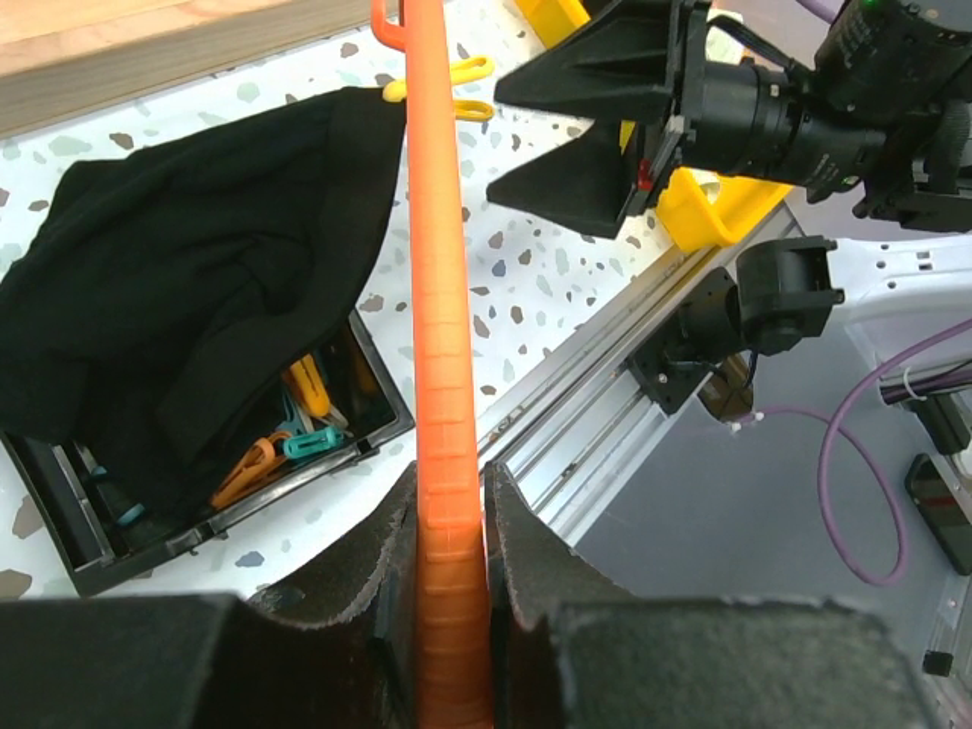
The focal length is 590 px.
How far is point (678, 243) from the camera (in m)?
0.636
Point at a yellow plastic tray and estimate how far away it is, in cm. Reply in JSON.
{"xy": [696, 224], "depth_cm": 60.4}
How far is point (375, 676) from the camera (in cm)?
6.0
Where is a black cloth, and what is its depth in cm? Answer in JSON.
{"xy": [190, 265], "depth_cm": 29.5}
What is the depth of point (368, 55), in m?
0.495
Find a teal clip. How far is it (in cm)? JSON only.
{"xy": [306, 444], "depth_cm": 35.8}
